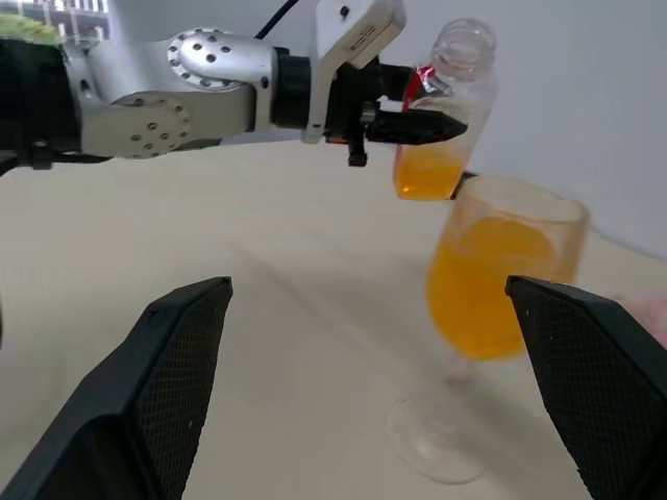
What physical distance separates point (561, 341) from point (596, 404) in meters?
0.014

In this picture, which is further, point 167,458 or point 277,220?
point 277,220

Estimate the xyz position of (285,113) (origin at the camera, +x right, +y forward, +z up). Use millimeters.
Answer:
(-26, 256, 87)

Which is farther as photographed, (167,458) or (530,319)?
(530,319)

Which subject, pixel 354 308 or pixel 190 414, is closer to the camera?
pixel 190 414

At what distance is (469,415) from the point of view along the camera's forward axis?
278 millimetres

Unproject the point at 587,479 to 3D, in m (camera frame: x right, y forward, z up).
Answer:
(0.047, 0.073, -0.041)

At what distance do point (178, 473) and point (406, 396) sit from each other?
0.241 metres

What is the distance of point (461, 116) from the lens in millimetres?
271

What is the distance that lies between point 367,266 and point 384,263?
0.020m

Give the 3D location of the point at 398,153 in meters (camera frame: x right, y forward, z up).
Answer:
(0.054, 0.307, 0.073)

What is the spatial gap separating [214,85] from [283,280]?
0.669ft

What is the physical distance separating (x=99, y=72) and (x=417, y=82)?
187mm

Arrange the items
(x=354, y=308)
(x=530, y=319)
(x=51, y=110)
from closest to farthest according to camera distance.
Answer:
(x=530, y=319) → (x=51, y=110) → (x=354, y=308)

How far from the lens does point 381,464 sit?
0.243m

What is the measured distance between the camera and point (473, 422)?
0.899 feet

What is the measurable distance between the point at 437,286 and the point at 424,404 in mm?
117

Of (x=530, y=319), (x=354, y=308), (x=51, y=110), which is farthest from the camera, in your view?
(x=354, y=308)

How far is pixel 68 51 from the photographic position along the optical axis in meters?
0.212

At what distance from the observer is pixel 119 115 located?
0.724 ft

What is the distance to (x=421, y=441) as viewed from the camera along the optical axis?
0.847ft

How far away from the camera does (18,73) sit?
198 millimetres

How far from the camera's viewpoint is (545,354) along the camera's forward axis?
0.087 metres
